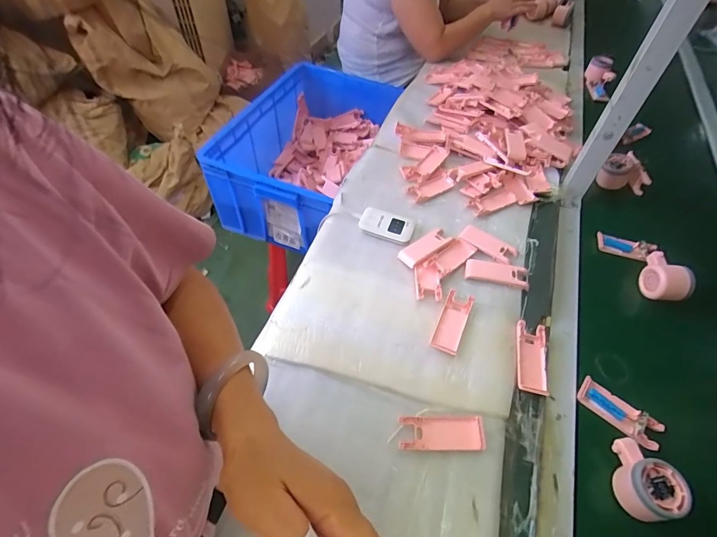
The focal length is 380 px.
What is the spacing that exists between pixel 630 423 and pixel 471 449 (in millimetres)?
216

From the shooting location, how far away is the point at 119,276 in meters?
0.230

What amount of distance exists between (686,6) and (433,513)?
711 millimetres

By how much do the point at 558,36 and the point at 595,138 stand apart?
0.741 metres

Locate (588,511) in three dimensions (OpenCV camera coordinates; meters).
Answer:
(0.291, 0.307, 0.483)

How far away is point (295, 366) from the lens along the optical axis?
534mm

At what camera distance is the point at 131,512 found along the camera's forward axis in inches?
8.78

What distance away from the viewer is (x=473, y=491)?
1.467ft

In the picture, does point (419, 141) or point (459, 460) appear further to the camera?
point (419, 141)

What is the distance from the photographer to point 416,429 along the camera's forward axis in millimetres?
487

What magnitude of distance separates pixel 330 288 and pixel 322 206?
273 mm

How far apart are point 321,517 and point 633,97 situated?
71.2cm

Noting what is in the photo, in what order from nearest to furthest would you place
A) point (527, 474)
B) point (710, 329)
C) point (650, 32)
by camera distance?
point (527, 474) < point (650, 32) < point (710, 329)

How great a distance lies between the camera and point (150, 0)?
1551 millimetres

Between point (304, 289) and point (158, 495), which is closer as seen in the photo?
point (158, 495)

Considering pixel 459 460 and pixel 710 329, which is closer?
pixel 459 460

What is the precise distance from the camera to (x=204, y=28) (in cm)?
200.3

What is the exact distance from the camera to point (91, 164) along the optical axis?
0.780 ft

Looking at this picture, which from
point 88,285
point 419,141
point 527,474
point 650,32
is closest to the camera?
point 88,285

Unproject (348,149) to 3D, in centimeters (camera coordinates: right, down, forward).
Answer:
(-2.9, -36.0, 115.7)

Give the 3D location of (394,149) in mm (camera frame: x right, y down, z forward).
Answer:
(79, -261, 835)

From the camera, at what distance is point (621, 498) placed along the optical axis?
44.8 cm

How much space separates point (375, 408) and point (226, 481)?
0.290 metres
